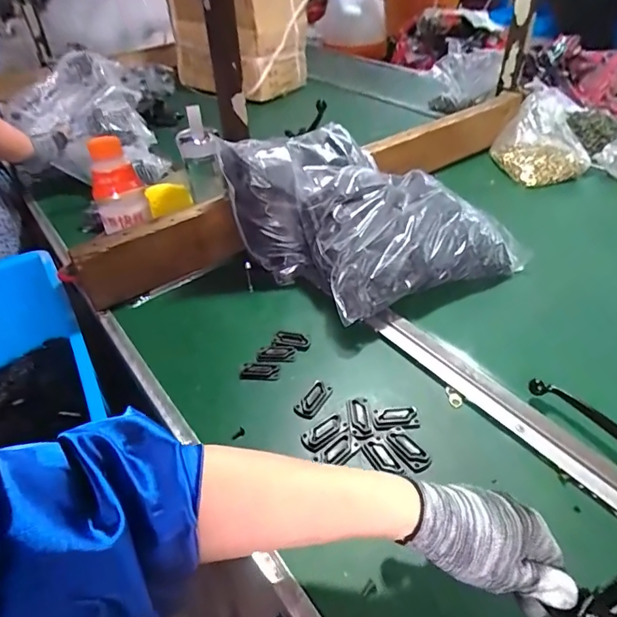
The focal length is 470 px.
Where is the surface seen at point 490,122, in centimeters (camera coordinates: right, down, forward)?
(36.5, -37.4, 93.9)

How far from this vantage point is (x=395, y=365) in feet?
1.780

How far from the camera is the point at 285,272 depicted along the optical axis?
2.180 feet

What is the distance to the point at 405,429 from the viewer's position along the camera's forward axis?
47.0 centimetres

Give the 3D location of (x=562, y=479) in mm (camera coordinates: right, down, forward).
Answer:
(231, 155, 424)

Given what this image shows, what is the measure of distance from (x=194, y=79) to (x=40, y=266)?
893mm

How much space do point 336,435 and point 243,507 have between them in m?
0.173

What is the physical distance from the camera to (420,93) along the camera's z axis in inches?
45.78

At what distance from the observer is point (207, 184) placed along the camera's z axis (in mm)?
816

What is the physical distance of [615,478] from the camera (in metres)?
0.422

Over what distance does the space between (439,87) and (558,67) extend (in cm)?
90.6

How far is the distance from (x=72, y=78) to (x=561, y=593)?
3.882 feet

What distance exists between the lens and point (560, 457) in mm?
439

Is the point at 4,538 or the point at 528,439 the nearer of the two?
the point at 4,538

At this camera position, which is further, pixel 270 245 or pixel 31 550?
pixel 270 245

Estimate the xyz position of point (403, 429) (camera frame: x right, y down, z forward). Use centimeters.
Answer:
(9.5, 12.2, 47.1)

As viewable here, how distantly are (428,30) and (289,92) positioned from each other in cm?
104.8

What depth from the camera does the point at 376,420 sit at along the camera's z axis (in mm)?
480

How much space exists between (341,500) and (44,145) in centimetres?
91.6

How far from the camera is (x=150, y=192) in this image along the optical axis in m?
0.696

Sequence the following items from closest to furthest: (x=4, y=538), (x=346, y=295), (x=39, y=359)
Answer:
(x=4, y=538) → (x=346, y=295) → (x=39, y=359)

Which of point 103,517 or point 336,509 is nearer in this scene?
point 103,517

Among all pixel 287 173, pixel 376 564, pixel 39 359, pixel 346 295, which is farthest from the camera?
pixel 39 359
